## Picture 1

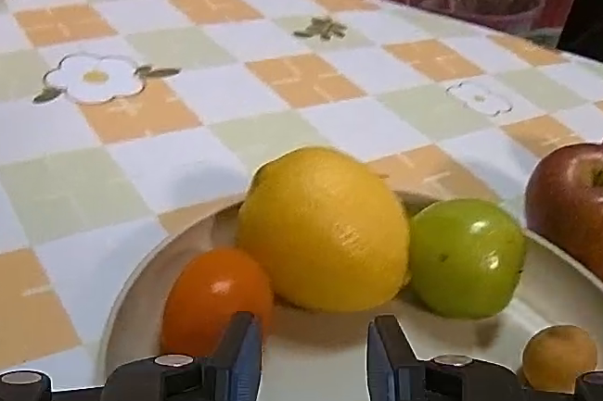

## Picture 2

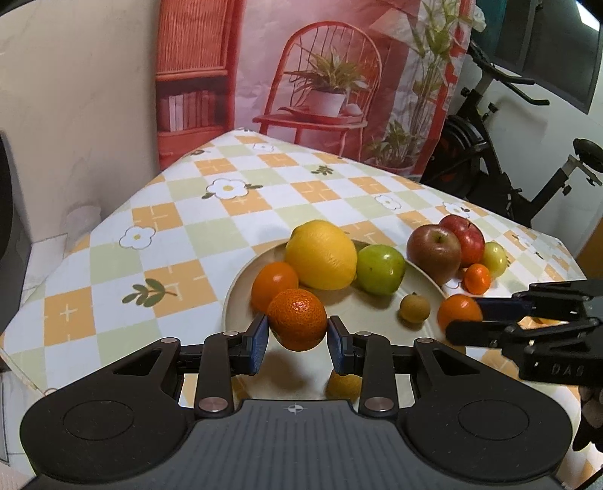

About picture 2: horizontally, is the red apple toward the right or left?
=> Right.
